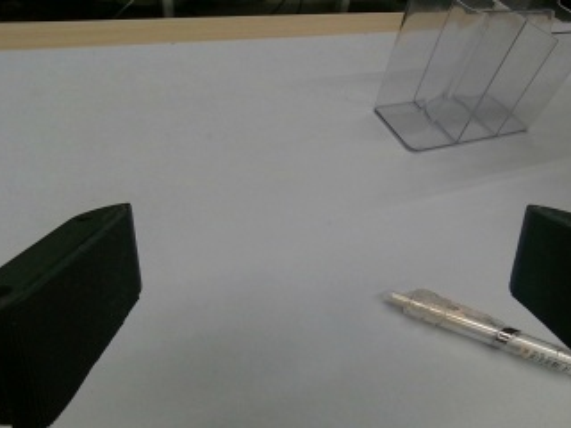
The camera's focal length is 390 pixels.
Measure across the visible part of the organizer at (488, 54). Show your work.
Real size ≈ 13.9 cm
Opposite edges: (386, 75), (566, 75)
Apparent size = 566 - 386 = 180 px
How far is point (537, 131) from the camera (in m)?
0.334
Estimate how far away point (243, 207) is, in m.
0.230
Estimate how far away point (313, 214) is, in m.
0.234
